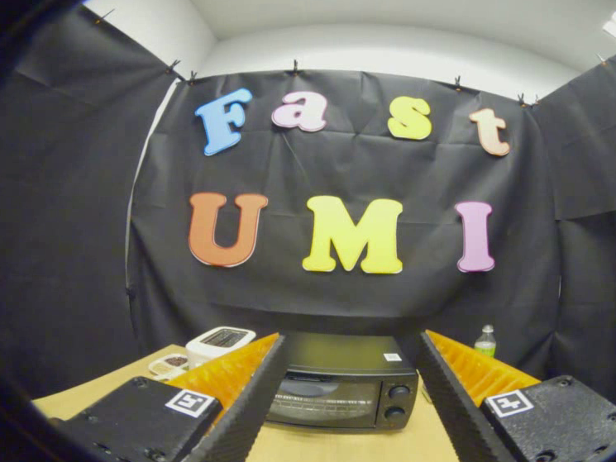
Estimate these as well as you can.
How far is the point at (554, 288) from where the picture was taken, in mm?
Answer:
813
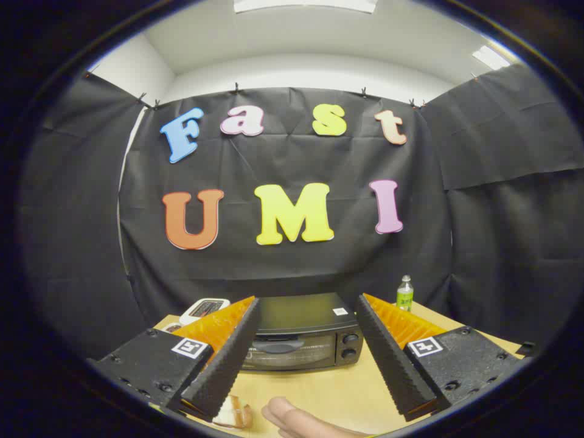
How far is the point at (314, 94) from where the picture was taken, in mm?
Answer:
1124
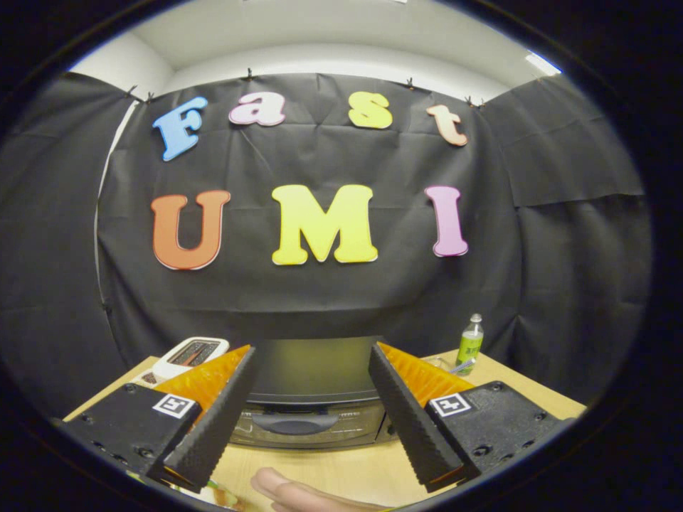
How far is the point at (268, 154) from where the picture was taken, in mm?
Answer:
819
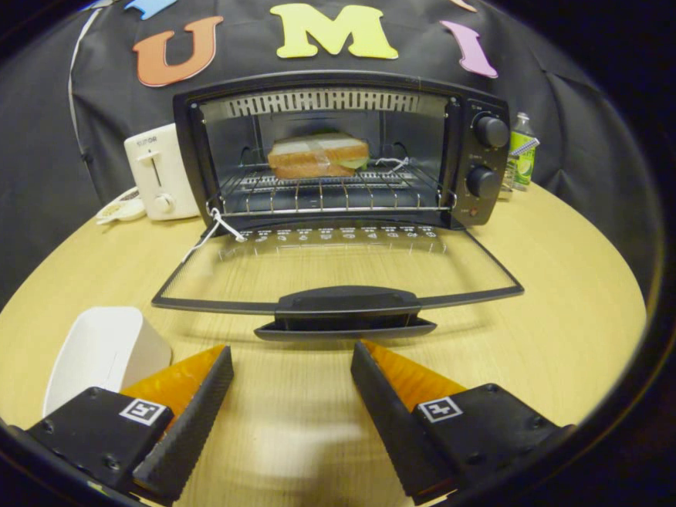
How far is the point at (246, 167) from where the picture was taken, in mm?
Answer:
327
